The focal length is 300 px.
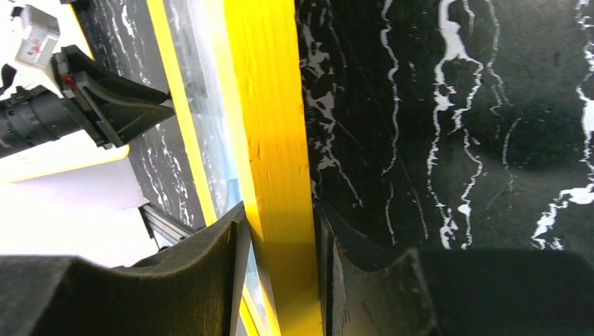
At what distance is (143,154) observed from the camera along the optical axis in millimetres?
609

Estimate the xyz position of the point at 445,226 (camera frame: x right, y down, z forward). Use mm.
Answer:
(101, 37, 205)

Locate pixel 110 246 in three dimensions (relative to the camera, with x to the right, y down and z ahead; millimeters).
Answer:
(-465, 186, 748)

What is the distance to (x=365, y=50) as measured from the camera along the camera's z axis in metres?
0.198

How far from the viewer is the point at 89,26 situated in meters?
0.550

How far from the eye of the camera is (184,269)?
0.063 m

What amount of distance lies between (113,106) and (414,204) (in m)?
0.343

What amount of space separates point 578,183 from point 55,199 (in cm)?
83.4

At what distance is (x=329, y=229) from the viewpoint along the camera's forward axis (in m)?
0.102

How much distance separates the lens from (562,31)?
13.2 cm

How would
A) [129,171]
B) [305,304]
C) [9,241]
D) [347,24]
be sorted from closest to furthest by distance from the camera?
[305,304]
[347,24]
[9,241]
[129,171]

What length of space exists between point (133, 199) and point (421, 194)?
0.756 metres

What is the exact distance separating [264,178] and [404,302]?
7.1cm

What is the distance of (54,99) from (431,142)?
37.8 centimetres

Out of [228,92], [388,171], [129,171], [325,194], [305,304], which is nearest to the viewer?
[228,92]

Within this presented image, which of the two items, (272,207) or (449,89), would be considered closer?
(272,207)

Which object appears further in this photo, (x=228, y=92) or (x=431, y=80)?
(x=431, y=80)

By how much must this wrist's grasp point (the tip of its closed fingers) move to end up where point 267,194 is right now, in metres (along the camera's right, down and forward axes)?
(-0.003, -0.009, -0.041)

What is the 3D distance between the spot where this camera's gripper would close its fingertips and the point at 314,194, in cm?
13.8

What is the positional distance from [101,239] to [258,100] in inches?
31.86

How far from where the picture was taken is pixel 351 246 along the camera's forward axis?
86 millimetres

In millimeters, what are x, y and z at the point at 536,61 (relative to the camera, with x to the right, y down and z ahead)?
(113, -52, 141)

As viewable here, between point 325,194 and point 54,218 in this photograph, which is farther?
point 54,218

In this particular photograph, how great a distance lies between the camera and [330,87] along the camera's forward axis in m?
0.229

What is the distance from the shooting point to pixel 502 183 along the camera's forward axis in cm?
17.0

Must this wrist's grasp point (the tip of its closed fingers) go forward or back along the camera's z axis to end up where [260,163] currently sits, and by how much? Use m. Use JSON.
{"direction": "back", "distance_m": 0.046}

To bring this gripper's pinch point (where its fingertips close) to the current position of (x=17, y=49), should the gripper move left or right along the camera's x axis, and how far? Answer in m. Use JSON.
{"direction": "left", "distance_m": 0.241}
